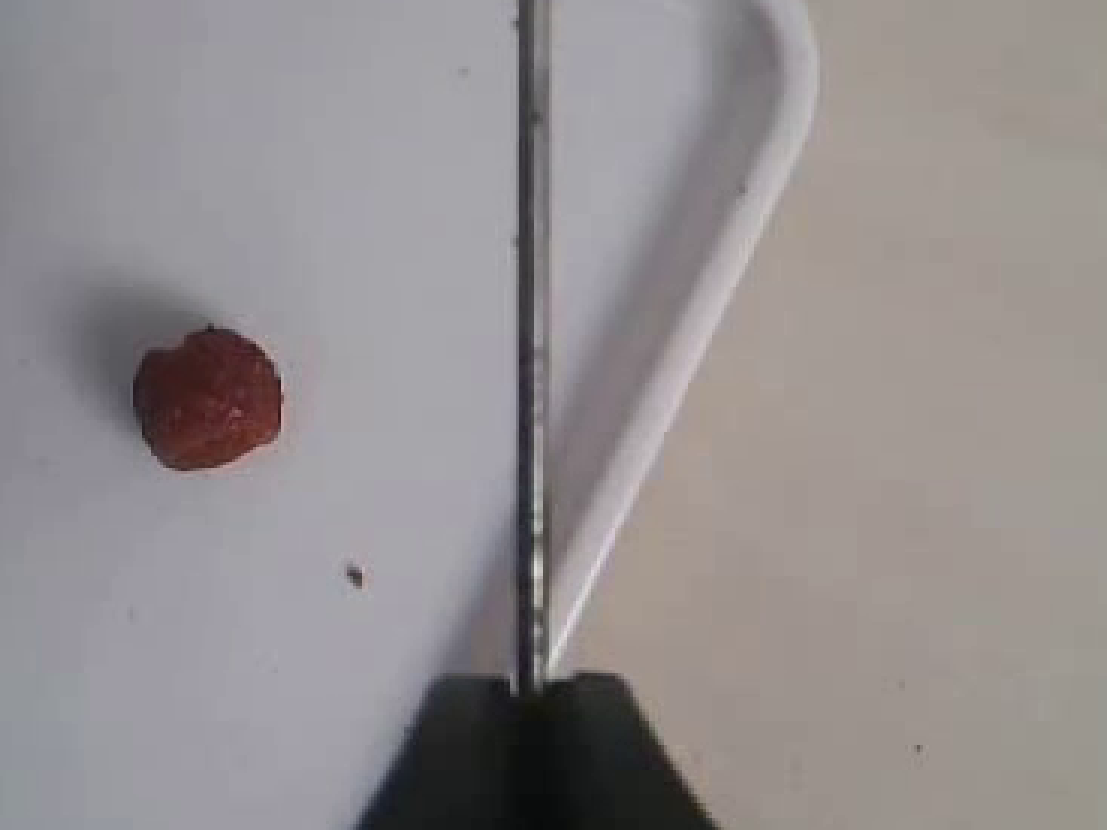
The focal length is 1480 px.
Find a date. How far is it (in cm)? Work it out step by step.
Position in the image: (209, 396)
Edges: (140, 426), (275, 372)
Apparent span = √((275 - 140)² + (426 - 372)²) = 145 px
Physical span ≈ 2.4 cm
Depth = focal length · physical span / apparent span = 1480 · 2.4 / 145 = 24.5 cm
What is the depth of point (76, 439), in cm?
27.1
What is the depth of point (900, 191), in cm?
26.1
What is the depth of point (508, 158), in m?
0.27
